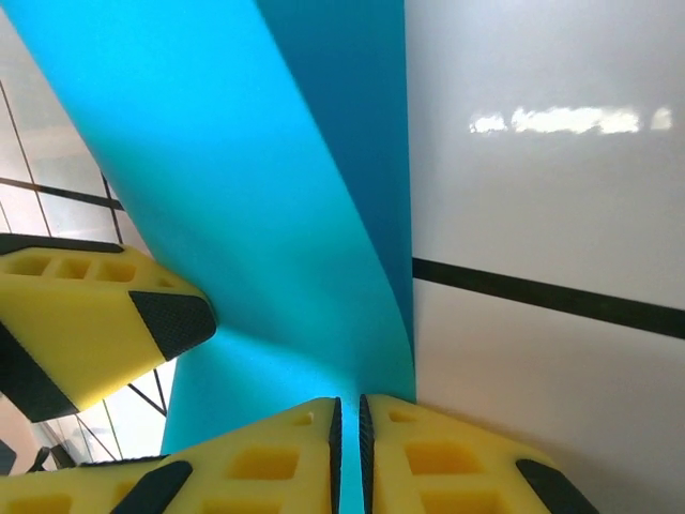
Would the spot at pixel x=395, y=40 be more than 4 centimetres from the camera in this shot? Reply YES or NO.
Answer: YES
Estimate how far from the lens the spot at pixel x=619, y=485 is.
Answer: 6.5 centimetres
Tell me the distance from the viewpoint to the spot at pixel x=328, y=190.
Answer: 7.4 centimetres
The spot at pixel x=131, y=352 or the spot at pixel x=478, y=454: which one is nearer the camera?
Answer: The spot at pixel x=478, y=454
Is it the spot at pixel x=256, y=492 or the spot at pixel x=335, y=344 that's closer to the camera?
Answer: The spot at pixel x=256, y=492
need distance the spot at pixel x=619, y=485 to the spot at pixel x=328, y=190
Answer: 6.6 centimetres
